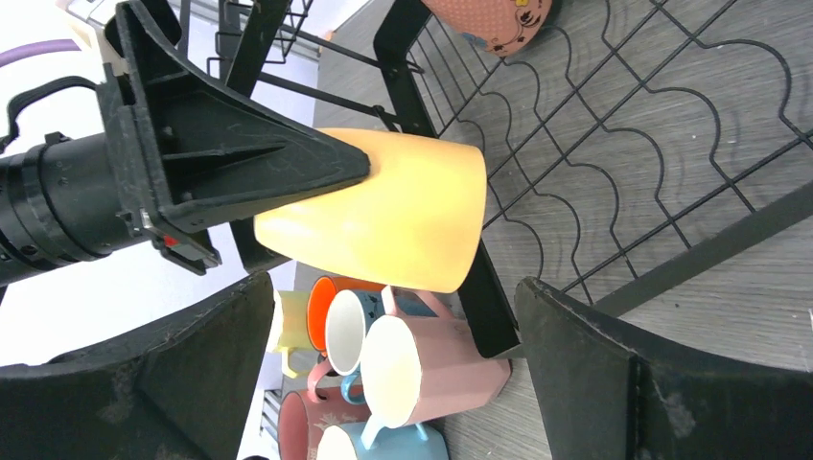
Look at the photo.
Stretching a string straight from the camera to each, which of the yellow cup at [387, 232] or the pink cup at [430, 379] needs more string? the pink cup
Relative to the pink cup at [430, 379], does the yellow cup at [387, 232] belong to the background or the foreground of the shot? the foreground
